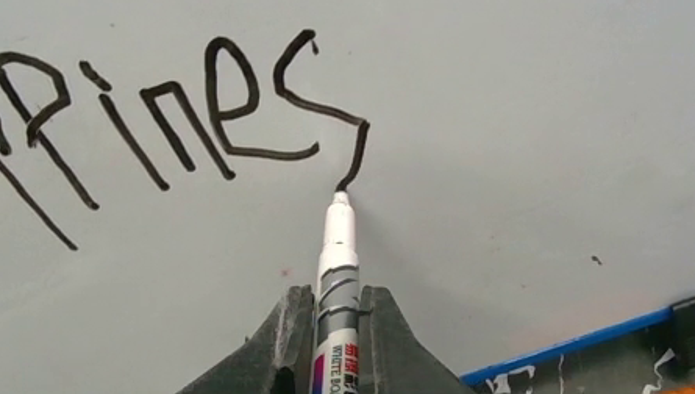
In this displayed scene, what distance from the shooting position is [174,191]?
185mm

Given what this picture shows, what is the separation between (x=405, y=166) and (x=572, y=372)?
0.144 m

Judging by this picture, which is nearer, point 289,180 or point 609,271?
point 289,180

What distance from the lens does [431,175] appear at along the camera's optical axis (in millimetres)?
188

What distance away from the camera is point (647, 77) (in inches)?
6.94

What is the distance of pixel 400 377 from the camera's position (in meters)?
0.090

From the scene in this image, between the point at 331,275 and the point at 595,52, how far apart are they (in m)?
0.088

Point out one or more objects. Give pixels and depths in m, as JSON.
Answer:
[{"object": "whiteboard", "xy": [555, 14], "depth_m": 0.164}, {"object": "marker", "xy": [339, 254], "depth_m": 0.159}]

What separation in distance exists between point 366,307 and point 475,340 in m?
0.116

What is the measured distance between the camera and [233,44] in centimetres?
16.3

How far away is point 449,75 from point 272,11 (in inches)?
1.81

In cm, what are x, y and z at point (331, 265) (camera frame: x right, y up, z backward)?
(-0.3, -1.6, -15.6)

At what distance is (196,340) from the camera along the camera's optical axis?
21.5 cm

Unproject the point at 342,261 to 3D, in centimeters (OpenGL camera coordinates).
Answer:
(-0.1, -1.5, -15.6)

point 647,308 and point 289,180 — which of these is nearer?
point 289,180

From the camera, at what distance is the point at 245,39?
16.3cm

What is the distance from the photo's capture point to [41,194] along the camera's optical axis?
7.17 inches
